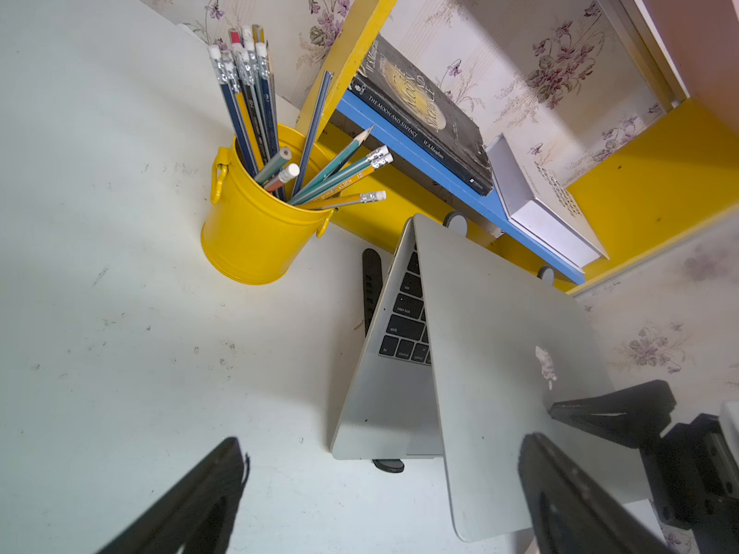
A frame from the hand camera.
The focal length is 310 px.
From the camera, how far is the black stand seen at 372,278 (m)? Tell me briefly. That's 0.417 m.
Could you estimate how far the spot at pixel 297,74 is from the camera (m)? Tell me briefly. The camera is 0.513 m from the spot at pixel 297,74.
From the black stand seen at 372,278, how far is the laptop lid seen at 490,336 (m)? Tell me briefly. ~0.201 m
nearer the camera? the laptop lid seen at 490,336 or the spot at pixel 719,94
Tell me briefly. the laptop lid seen at 490,336
